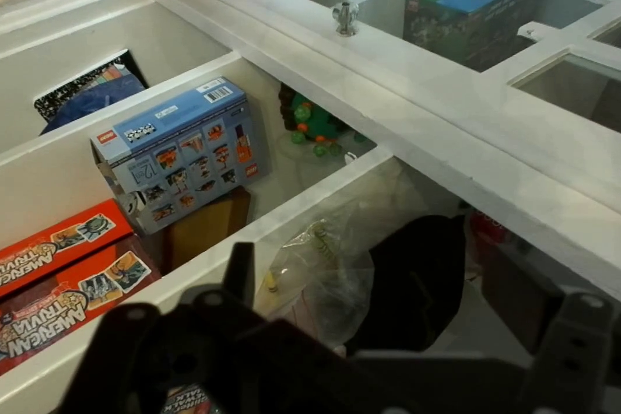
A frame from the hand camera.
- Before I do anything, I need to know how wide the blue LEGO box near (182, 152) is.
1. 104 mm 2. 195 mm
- 2
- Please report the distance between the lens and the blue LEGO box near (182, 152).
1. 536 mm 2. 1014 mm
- 1
